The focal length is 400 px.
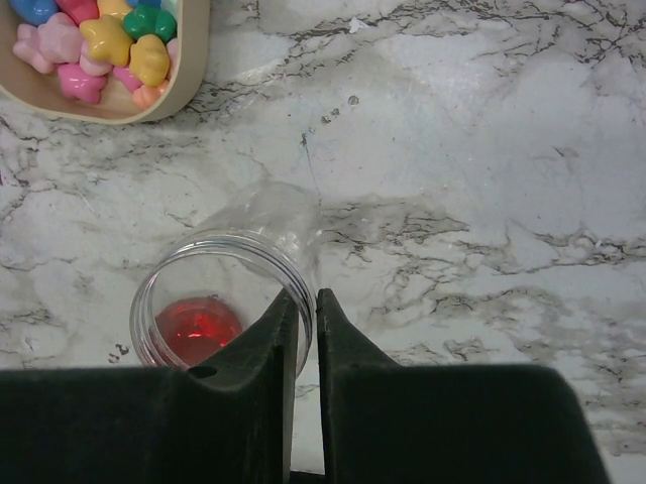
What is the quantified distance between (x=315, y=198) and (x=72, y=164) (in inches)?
5.93

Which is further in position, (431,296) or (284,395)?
(431,296)

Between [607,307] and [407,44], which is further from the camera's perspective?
[607,307]

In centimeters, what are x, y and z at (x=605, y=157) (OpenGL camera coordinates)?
(15.8, 4.9, -22.2)

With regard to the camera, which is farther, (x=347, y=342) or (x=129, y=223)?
(x=129, y=223)

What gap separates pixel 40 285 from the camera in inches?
10.52

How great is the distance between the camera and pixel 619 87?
21.0cm

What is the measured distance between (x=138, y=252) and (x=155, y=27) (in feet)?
0.44

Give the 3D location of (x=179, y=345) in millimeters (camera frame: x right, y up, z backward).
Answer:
(-94, -65, -253)

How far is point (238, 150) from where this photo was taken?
0.761ft

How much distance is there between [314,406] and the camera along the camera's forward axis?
0.937 feet

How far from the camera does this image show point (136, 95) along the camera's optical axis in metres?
0.20

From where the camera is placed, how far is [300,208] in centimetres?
24.0

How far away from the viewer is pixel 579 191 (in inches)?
8.98

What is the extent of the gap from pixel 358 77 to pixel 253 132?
67mm

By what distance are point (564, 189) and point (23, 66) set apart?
0.30 m

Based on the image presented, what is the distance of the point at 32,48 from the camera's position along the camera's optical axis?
0.648 ft
